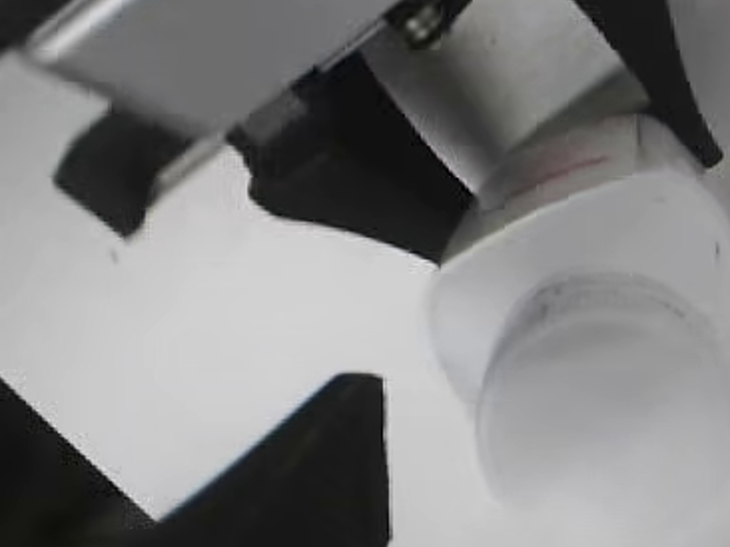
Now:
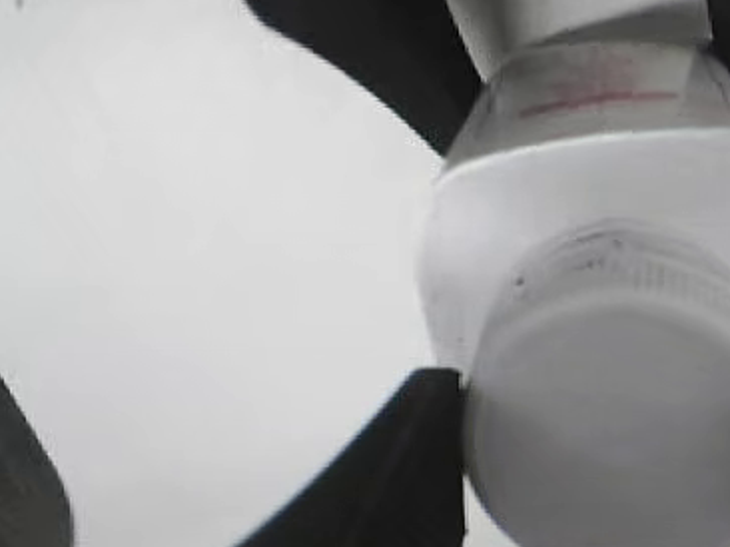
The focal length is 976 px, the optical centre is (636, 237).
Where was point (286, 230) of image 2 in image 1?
[378, 357]
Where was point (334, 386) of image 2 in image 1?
[457, 474]
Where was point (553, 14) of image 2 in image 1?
[521, 121]
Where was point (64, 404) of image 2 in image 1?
out of view
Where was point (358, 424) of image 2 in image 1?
[486, 501]
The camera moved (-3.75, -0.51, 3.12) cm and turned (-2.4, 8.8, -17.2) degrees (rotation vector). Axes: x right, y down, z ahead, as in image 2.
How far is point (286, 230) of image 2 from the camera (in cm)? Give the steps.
Match in image 1: (378, 357)
Lens distortion: small
Corrected for the turn = (378, 357) rotated by (2.4, -8.8, 17.2) degrees = (193, 213)
Disparity in x = 193 - 286 = -93 px
Pixels from centre = 193 - 636 = -443 px
Depth = (focal length * move right - pixels from centre * move ahead) / disparity = (976 * (-3.75) - (-443) * 3.12) / (-93) = (-3660 - (-1382.16)) / (-93) = -2277.84 / (-93) = 24.5 cm
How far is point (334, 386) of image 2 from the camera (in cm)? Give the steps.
Match in image 1: (457, 474)
Lens distortion: small
Corrected for the turn = (457, 474) rotated by (2.4, -8.8, 17.2) degrees = (241, 353)
Disparity in x = 241 - 334 = -93 px
Pixels from centre = 241 - 636 = -395 px
Depth = (focal length * move right - pixels from centre * move ahead) / disparity = (976 * (-3.75) - (-395) * 3.12) / (-93) = (-3660 - (-1232.4)) / (-93) = -2427.6 / (-93) = 26.1 cm
